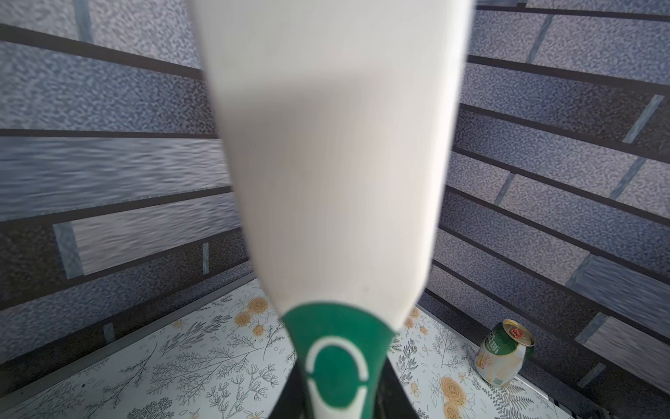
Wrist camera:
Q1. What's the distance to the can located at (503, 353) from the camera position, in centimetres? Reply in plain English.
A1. In this image, the depth of the can located at (503, 353) is roughly 43.5 centimetres.

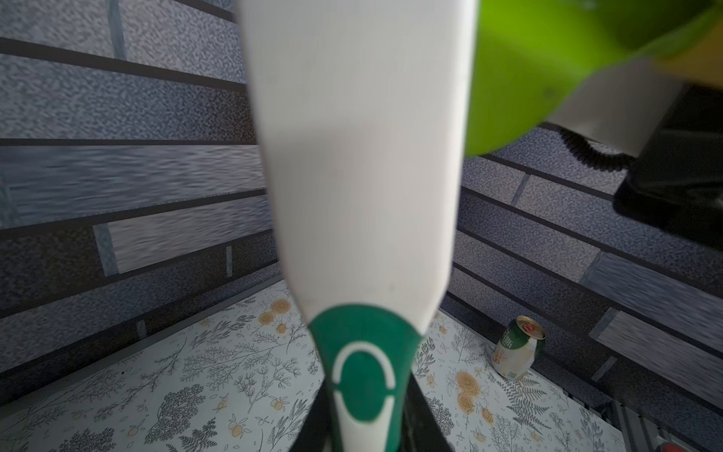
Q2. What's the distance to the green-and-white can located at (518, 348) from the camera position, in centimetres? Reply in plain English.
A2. In this image, the depth of the green-and-white can located at (518, 348) is roughly 48.7 centimetres.

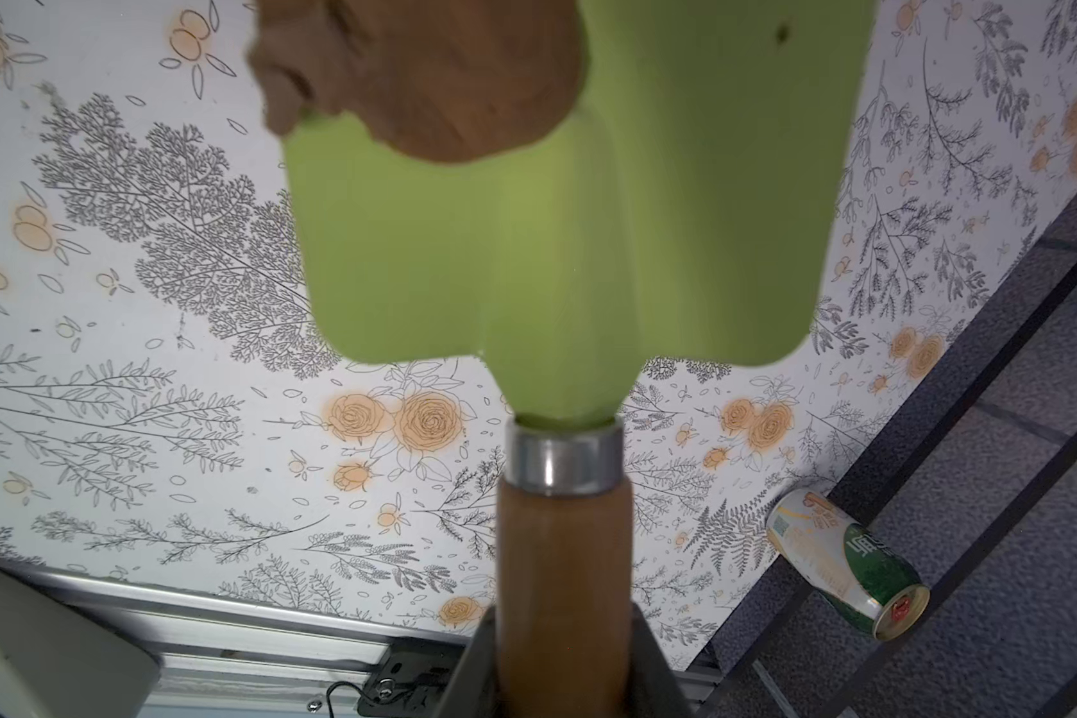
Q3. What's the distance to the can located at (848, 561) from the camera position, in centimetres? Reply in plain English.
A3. In this image, the depth of the can located at (848, 561) is roughly 34.4 centimetres.

